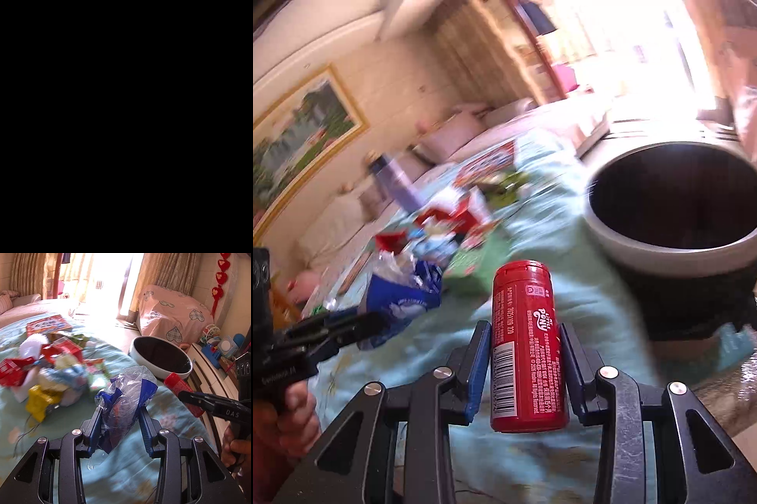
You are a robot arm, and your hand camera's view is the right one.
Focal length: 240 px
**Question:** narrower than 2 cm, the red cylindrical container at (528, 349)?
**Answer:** No.

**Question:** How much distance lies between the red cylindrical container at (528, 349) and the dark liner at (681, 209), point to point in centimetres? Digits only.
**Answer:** 28

